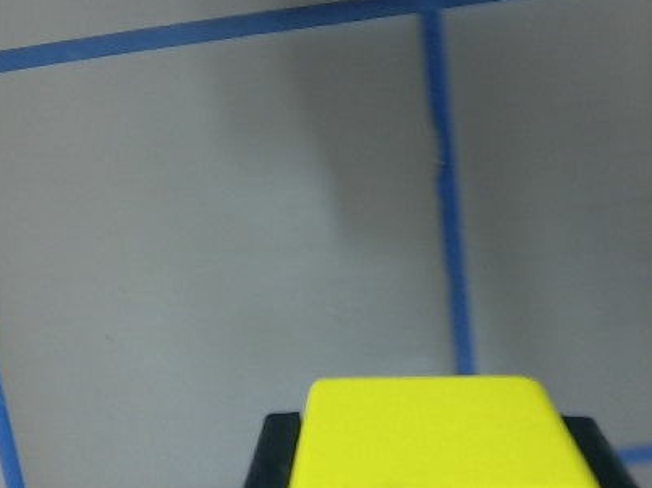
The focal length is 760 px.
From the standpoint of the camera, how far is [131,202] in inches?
14.21

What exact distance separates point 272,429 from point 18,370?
0.287 metres

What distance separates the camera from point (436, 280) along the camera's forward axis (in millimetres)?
364

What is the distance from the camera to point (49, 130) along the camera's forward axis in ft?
1.162

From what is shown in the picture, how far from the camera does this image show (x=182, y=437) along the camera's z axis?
38.9 cm

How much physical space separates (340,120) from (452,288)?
9.7 centimetres

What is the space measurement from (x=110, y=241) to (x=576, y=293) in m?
0.225

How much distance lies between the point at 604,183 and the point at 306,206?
0.141 meters

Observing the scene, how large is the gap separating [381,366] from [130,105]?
0.565 ft

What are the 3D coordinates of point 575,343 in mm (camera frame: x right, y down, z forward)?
(122, 49, 368)

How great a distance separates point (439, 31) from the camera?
13.25 inches

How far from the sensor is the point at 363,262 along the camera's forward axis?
364mm

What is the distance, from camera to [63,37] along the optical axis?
1.129 feet

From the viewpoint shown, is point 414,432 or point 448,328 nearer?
point 414,432

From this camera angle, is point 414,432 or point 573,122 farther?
point 573,122

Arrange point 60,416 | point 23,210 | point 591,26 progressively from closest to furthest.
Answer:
1. point 591,26
2. point 23,210
3. point 60,416

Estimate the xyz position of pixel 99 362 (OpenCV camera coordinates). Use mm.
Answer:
(-111, 58, 381)

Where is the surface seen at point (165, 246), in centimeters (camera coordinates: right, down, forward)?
(-7.6, 0.1, 36.5)

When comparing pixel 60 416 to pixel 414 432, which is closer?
pixel 414 432

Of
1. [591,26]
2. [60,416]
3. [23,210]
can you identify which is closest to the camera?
[591,26]

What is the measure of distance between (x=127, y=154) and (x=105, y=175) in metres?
0.014

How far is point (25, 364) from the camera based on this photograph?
38.3 centimetres

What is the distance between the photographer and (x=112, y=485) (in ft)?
1.303
